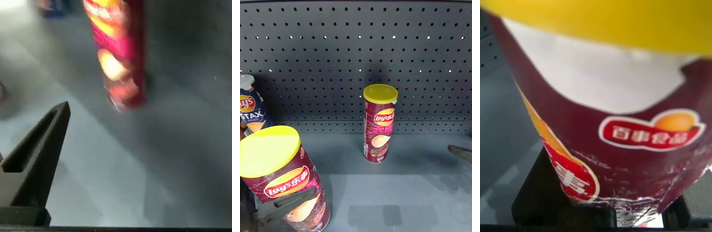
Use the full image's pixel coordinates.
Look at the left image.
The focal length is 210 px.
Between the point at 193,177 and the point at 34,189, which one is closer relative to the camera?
the point at 34,189

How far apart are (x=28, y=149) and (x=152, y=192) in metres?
0.202

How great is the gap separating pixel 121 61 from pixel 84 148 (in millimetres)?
133

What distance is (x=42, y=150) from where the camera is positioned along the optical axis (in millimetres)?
89

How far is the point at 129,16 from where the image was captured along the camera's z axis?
0.236 metres

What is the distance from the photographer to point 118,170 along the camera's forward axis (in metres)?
0.280

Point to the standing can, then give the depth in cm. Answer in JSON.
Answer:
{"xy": [118, 52], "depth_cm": 27.0}

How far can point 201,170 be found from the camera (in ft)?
0.862

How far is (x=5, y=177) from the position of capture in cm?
7.6

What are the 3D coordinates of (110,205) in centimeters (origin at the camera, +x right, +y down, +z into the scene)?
(-0.7, 10.8, 25.6)

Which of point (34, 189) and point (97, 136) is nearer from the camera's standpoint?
point (34, 189)

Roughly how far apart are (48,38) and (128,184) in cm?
36.2

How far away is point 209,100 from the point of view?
324 mm

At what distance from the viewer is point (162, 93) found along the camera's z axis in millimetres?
346

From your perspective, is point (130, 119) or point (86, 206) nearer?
point (86, 206)

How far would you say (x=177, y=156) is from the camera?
0.915ft

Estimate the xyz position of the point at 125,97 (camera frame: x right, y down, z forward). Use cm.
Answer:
(1.5, -2.8, 32.0)

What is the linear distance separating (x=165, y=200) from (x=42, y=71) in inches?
12.33
